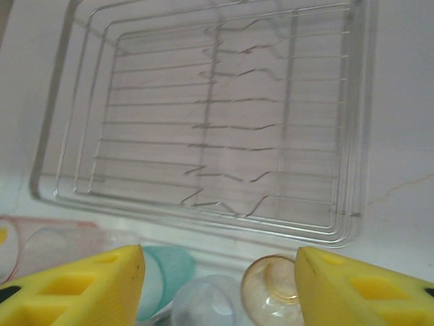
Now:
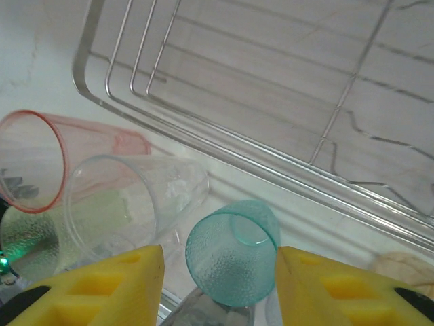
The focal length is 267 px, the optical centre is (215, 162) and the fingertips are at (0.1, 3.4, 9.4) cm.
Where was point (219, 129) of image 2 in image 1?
[142, 202]
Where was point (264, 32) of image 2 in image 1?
[157, 135]
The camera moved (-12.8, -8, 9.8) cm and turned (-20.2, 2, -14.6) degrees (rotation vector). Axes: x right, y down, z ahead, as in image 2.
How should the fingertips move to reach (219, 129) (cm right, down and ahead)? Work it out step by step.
Same point in image 1: (142, 202)
Lens distortion: small
Corrected for the turn = (142, 202) rotated by (20.2, -2, 14.6) degrees = (134, 86)
Shift in x = 134 - 219 = -85 px
Pixels from centre = 134 - 215 = -81 px
Depth = (focal length * move right - pixels from centre * move ahead) / shift = (267 * (-12.8) - (-81) * 9.8) / (-85) = (-3417.6 - (-793.8)) / (-85) = -2623.8 / (-85) = 30.9 cm
Right of the camera = (x - centre x) * depth / focal length = (219 - 215) * 30.9 / 267 = 0.5 cm
Down from the camera = (y - centre y) * depth / focal length = (129 - 162) * 30.9 / 267 = -3.8 cm
From the fingertips = (right, down, depth) - fingertips = (0.5, -3.8, 30.9) - (0.1, 3.4, 9.4) = (0.4, -7.2, 21.5) cm
Between the fingers? no
